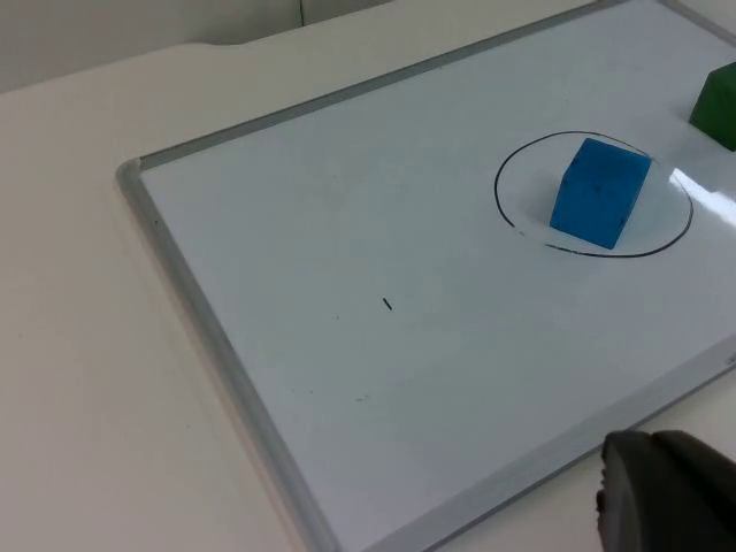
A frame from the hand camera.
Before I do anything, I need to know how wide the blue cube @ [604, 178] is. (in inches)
Approximately 2 in.

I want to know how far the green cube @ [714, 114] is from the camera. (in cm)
Approximately 58 cm.

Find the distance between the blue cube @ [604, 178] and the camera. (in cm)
Approximately 48 cm.

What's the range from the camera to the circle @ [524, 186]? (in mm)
Approximately 556 mm.

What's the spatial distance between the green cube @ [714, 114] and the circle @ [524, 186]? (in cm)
Approximately 17 cm.

